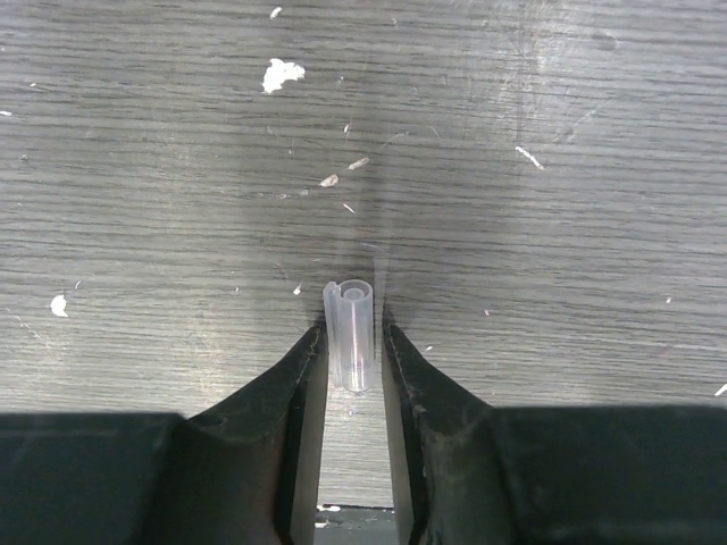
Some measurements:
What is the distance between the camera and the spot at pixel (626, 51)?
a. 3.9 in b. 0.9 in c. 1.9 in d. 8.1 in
a
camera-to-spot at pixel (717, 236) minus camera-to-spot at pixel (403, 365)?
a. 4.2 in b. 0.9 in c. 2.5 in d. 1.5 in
b
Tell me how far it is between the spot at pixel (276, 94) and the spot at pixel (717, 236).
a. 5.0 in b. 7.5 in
a
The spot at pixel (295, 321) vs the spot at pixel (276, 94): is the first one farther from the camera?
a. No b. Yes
b
